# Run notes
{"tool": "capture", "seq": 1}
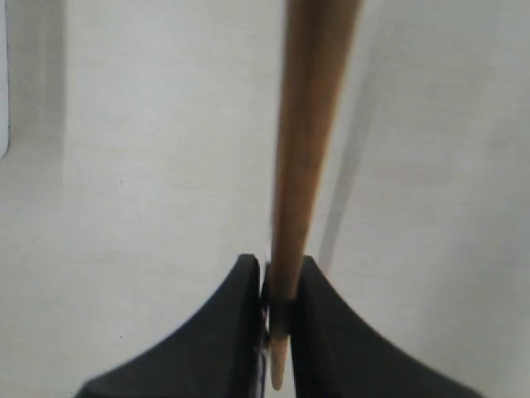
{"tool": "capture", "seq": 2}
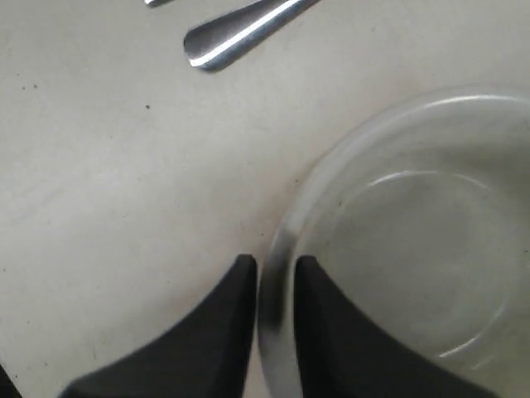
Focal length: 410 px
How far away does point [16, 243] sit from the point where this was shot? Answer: about 0.171 metres
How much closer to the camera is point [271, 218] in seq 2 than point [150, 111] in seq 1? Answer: 0.060 metres
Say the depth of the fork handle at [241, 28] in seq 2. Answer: about 0.166 metres
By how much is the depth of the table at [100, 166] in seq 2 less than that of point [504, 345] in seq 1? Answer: 0.105 metres
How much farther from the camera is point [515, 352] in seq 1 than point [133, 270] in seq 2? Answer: 0.103 metres
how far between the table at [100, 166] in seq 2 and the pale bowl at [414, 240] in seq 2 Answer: about 0.135 metres
